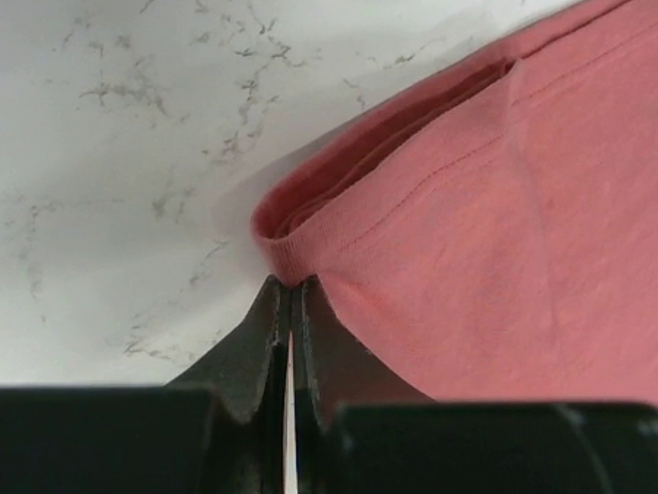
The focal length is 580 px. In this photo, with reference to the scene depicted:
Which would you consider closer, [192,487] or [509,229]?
[192,487]

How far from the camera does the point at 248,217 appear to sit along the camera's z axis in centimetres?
15.9

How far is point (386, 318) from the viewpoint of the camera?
0.627 ft

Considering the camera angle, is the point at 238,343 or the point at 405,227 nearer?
the point at 238,343

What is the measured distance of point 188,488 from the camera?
3.3 centimetres

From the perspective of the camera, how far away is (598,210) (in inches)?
9.44

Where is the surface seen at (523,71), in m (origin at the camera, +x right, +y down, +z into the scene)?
(0.065, -0.059, 0.193)

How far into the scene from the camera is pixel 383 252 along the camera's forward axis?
7.15 inches

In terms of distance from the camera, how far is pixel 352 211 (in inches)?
6.68

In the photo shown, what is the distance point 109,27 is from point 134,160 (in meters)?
0.03

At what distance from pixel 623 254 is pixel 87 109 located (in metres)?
0.23

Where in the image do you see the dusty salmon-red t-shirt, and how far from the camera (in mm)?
(553, 245), 229 mm

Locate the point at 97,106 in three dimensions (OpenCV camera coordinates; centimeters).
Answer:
(-5.3, -3.2, 12.8)

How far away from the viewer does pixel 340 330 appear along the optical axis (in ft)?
0.34

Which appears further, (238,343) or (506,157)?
(506,157)

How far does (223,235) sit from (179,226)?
0.01 metres

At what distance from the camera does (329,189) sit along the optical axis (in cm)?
16.5

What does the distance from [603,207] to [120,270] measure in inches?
7.58
